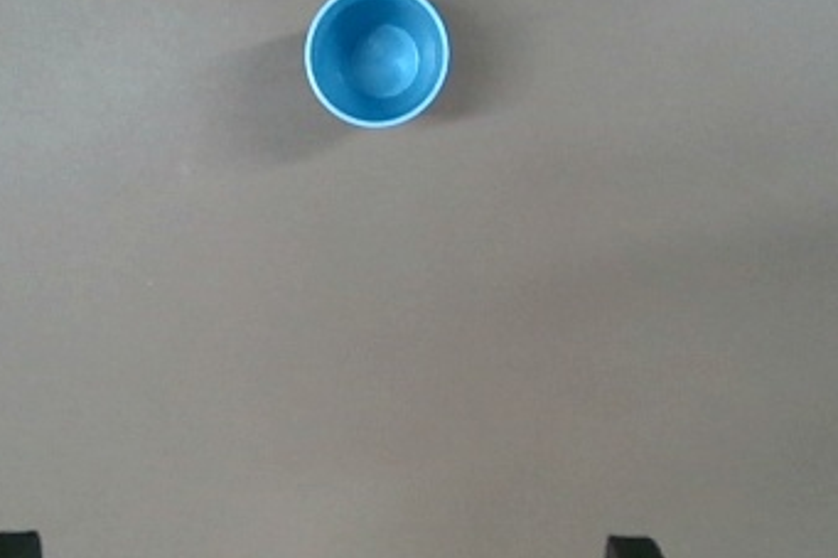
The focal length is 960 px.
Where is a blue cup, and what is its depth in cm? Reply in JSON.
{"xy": [379, 50], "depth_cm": 58.6}
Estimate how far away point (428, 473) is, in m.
0.659
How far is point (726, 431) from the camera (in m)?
0.656
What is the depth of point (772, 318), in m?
0.644
